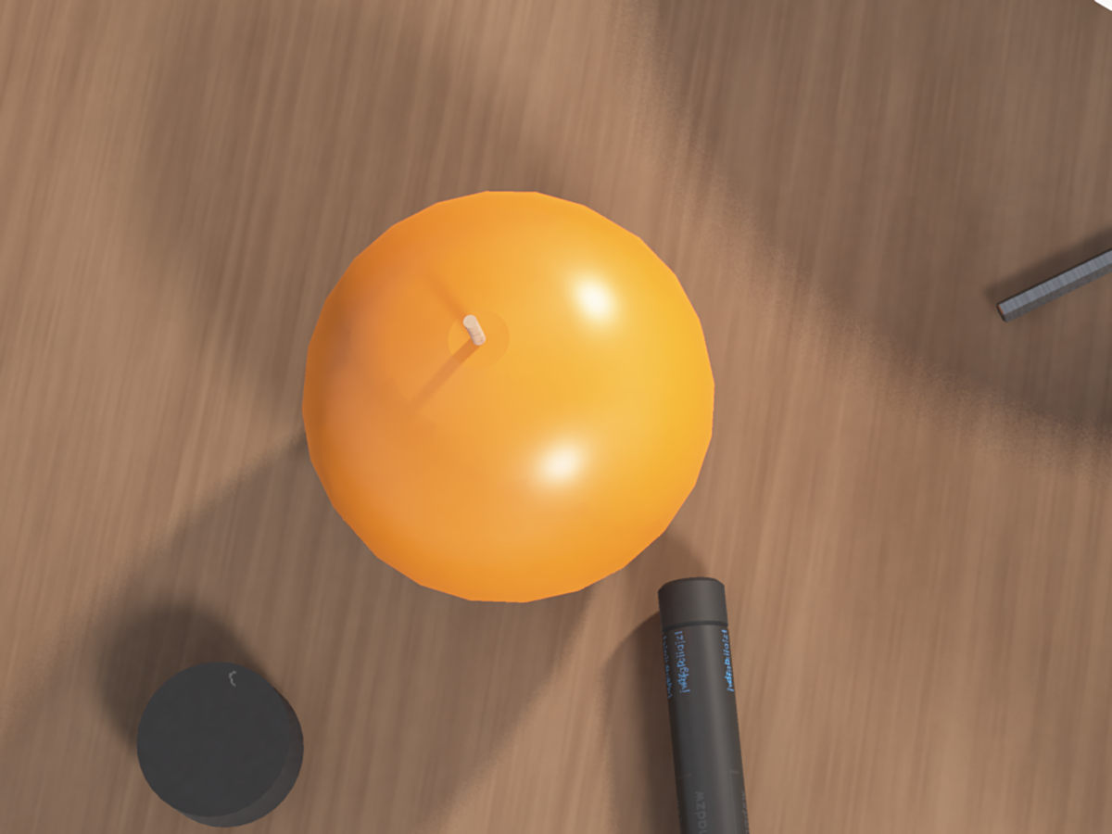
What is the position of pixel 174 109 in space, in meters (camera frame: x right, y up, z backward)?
(-0.084, 0.067, -0.680)

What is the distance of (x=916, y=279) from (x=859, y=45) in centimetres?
5.4

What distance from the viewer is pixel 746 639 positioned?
630 mm

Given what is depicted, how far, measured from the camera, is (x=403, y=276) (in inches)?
23.10

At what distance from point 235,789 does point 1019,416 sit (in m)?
0.18

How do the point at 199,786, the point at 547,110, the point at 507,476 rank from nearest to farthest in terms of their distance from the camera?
1. the point at 507,476
2. the point at 199,786
3. the point at 547,110

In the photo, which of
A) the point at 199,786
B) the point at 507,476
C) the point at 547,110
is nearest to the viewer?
the point at 507,476

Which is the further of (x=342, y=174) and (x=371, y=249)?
(x=342, y=174)

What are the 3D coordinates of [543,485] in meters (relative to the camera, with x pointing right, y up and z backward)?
(-0.002, -0.013, -0.576)

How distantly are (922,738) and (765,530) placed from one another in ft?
0.17

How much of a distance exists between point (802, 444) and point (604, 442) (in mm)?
75

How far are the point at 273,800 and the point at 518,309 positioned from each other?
120 millimetres

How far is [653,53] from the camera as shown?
0.67 m

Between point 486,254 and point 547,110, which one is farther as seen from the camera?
point 547,110

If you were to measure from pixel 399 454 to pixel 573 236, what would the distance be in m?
0.05

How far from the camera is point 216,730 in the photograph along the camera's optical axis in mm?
625

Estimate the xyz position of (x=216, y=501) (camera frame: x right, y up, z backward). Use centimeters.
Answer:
(-7.2, -1.8, -65.3)

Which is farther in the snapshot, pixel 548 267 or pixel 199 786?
pixel 199 786

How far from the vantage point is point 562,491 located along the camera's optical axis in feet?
1.90

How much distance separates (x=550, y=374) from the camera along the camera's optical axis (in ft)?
1.89

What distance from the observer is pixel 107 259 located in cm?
67.2

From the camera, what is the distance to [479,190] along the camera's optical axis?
0.67 meters

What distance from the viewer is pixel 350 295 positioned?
0.59 m
